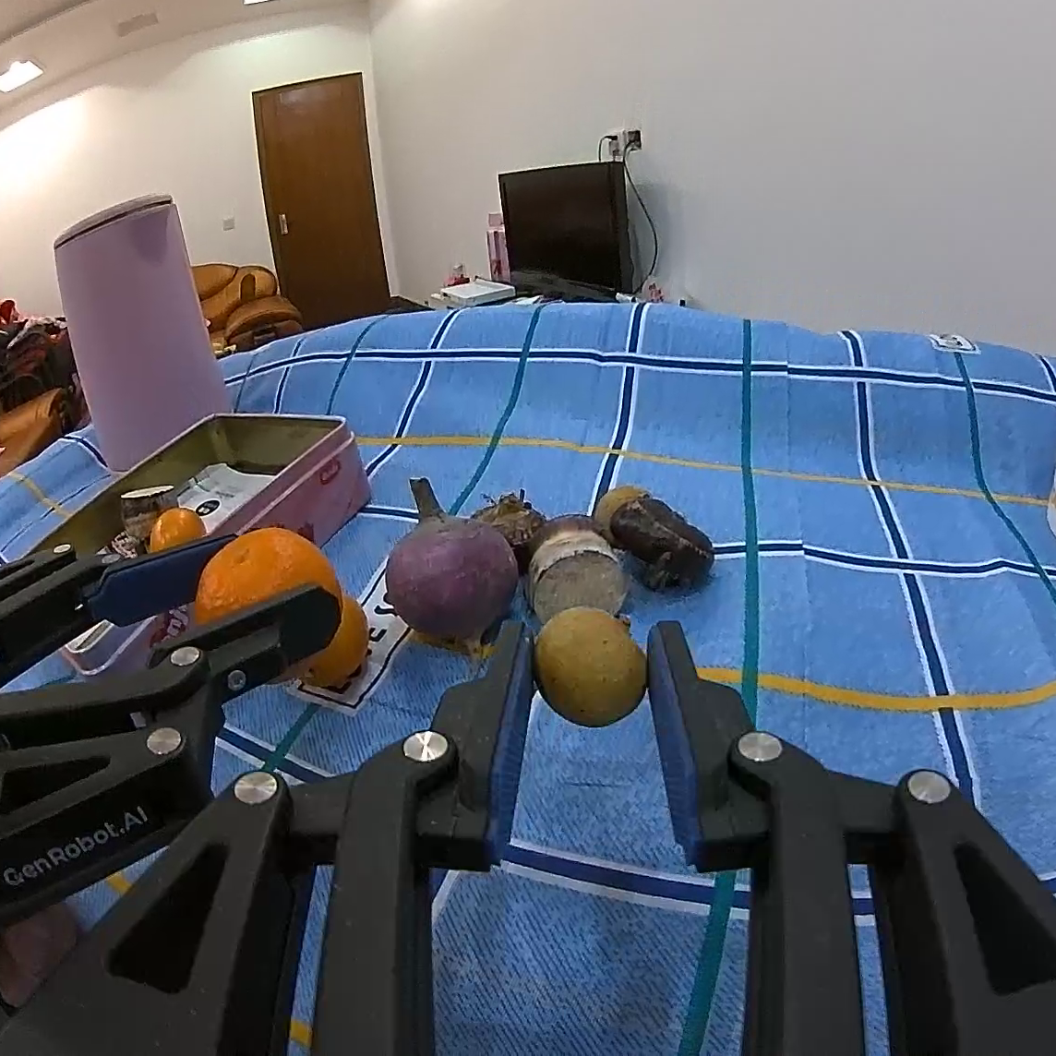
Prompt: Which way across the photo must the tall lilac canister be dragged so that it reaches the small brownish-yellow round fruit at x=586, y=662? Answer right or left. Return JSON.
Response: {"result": "right"}

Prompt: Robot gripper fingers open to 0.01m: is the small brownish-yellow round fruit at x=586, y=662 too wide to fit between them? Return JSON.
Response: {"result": true}

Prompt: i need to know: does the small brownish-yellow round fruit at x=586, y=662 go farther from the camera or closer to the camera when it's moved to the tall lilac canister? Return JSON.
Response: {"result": "farther"}

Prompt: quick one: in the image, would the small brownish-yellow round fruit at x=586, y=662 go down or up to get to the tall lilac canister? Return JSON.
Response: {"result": "up"}

